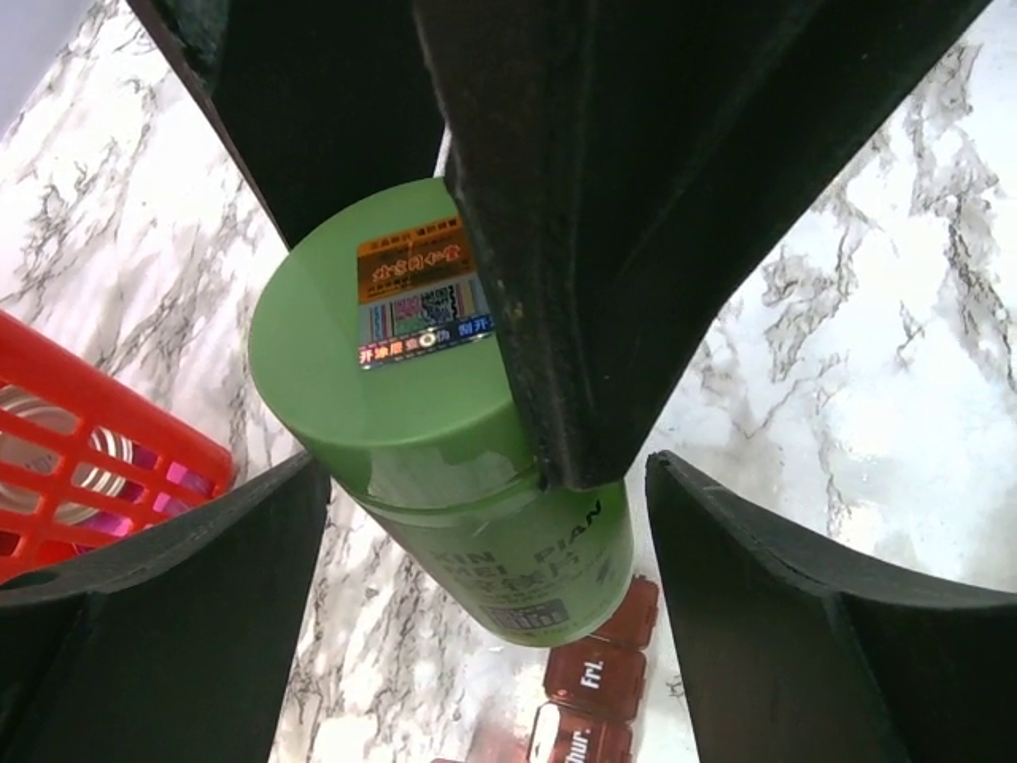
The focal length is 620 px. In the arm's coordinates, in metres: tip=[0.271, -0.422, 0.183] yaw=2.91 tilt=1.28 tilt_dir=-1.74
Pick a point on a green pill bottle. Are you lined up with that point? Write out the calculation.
Green pill bottle: pixel (372, 345)
Where the gripper would land if it went straight down: (486, 467)
Offset right in the picture ≈ 0.003 m
Offset up in the picture ≈ -0.003 m
Picture right, in the arm's axes = (cos(yaw), sin(yaw)) = (cos(2.91), sin(2.91)) = (-0.973, 0.230)
Picture up, in the arm's axes = (-sin(yaw), cos(yaw)) = (-0.230, -0.973)
Move = offset right × picture right + offset up × picture up = 0.003 × (-0.973, 0.230) + (-0.003) × (-0.230, -0.973) = (-0.002, 0.004) m
New position = tip + move = (0.271, -0.422) + (-0.002, 0.004) = (0.269, -0.418) m
Length of the move = √((-0.002)² + 0.004²) = 0.004 m
Lined up (within 0.02 m)? 0.004 < 0.02, so yes
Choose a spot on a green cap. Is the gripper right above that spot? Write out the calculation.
Green cap: pixel (415, 433)
Where the gripper would land if it went straight down: (486, 467)
Offset right in the picture ≈ 0.011 m (measured parallel to the ground, though from here the point appears left of the landing spot)
Offset up in the picture ≈ -0.017 m (measured parallel to the ground, though from here the point appears above the landing spot)
Picture right, in the arm's axes = (cos(yaw), sin(yaw)) = (cos(2.91), sin(2.91)) = (-0.973, 0.230)
Picture up, in the arm's axes = (-sin(yaw), cos(yaw)) = (-0.230, -0.973)
Move = offset right × picture right + offset up × picture up = 0.011 × (-0.973, 0.230) + (-0.017) × (-0.230, -0.973) = (-0.007, 0.019) m
New position = tip + move = (0.271, -0.422) + (-0.007, 0.019) = (0.264, -0.403) m
Length of the move = √((-0.007)² + 0.019²) = 0.02025 m
Lined up (within 0.02 m)? 0.02025 ≥ 0.02, so no
